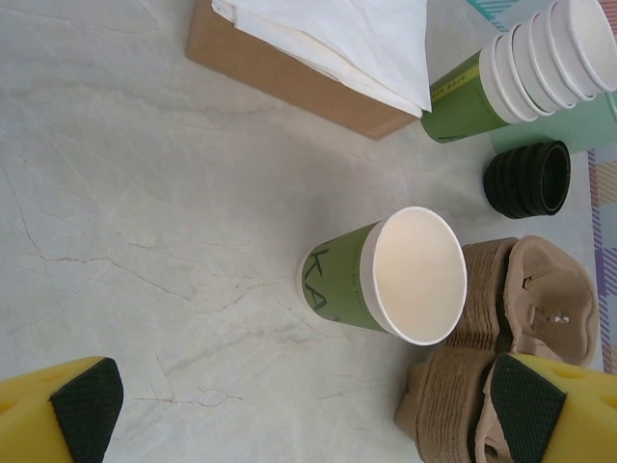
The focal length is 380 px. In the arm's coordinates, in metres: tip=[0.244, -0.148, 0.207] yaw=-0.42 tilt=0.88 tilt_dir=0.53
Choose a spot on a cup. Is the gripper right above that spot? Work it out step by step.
Cup: at (392, 275)
Going straight down, the gripper lands at: (138, 341)
Error right in the picture ~ 0.176 m
Error up in the picture ~ 0.047 m
Picture right, in the arm's axes = (cos(yaw), sin(yaw)) = (cos(-0.42), sin(-0.42)) = (0.913, -0.408)
Picture up, in the arm's axes = (-sin(yaw), cos(yaw)) = (0.408, 0.913)
Move = error right * picture right + error up * picture up = 0.176 * (0.913, -0.408) + 0.047 * (0.408, 0.913) = (0.180, -0.029) m
Target = tip + move = (0.244, -0.148) + (0.180, -0.029) = (0.424, -0.177) m
Length of the move = sqrt(0.180**2 + (-0.029)**2) = 0.182 m
Lined up (within 0.02 m)? 0.182 >= 0.02, so no
